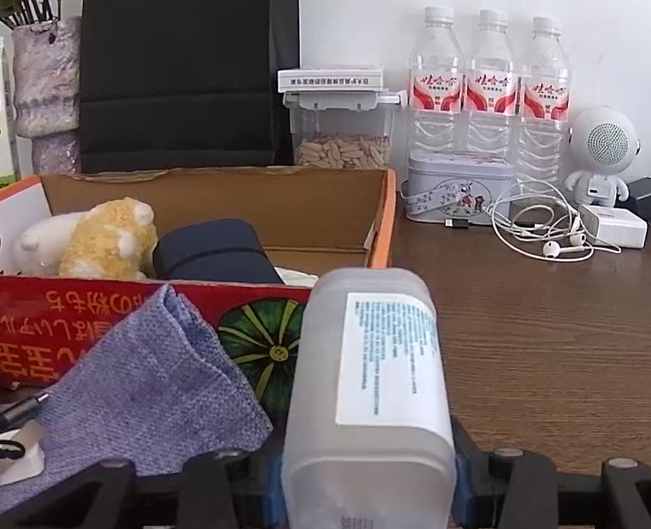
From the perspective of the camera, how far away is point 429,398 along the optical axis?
0.339 feet

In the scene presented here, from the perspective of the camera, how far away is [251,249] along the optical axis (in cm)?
32.6

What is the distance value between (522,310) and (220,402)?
22.8 cm

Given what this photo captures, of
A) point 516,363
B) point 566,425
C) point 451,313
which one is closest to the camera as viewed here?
point 566,425

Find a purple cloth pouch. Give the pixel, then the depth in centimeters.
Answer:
(148, 396), 20.0 centimeters

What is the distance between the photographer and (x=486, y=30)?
538mm

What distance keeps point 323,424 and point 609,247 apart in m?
0.45

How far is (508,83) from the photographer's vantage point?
53.6 cm

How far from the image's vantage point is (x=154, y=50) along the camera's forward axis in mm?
540

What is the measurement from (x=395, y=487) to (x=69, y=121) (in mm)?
639

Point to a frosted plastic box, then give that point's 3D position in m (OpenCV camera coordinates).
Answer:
[371, 417], at (0.009, 0.030, 0.100)

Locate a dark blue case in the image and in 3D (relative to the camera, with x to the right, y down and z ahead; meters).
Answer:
[212, 254], at (-0.069, -0.007, 0.315)

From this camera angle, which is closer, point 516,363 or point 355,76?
point 516,363

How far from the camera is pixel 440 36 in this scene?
0.55 metres

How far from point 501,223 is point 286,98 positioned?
0.25 metres

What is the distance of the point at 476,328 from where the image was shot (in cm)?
31.5

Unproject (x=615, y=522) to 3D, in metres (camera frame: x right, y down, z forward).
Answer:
(0.045, 0.040, 0.067)

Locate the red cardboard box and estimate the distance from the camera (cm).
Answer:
[13,318], 22.4 cm

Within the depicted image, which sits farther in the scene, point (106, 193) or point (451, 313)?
point (106, 193)

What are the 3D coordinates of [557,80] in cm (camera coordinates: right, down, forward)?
(25.3, -21.0, 52.1)

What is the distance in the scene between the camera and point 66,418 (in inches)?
8.66
